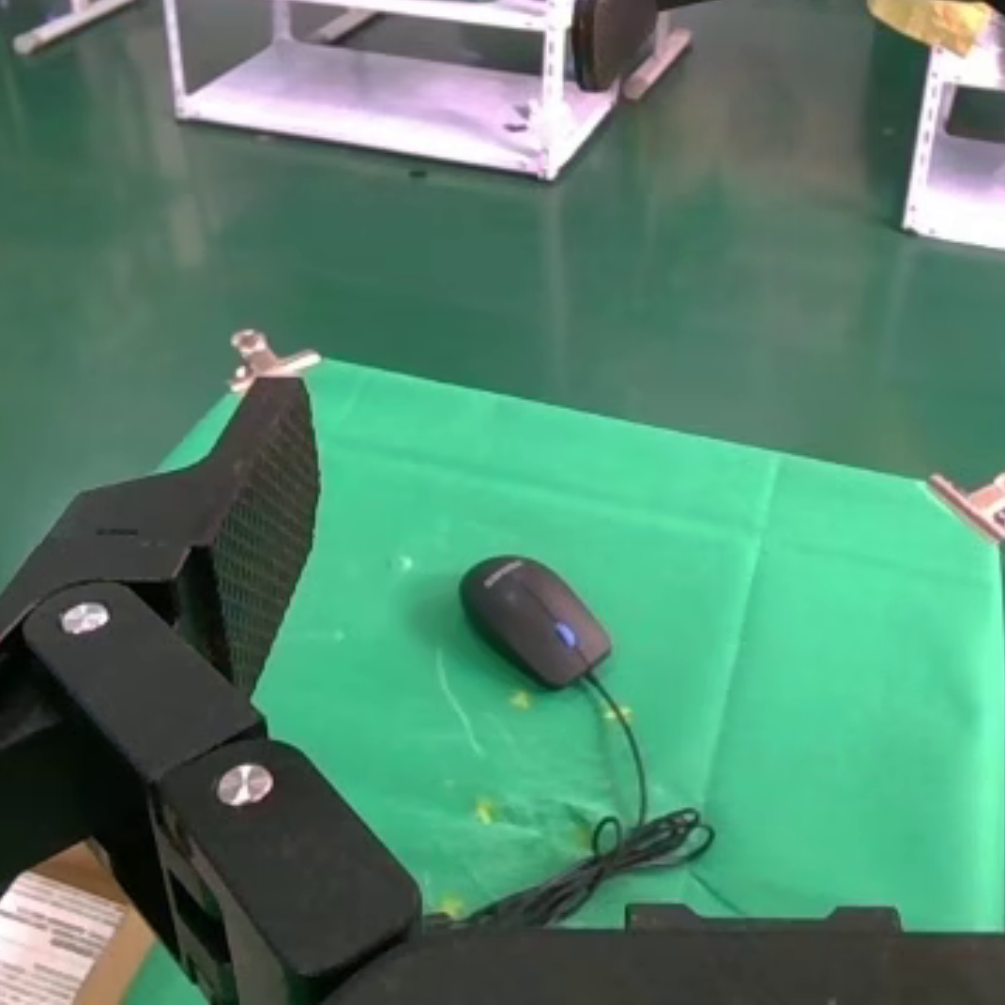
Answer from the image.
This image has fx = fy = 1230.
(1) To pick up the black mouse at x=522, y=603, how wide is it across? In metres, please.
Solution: roughly 0.053 m
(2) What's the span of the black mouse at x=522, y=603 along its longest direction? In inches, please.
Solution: Around 3.7 in, longest side.
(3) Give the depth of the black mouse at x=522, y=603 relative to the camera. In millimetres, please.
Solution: It's 729 mm away.
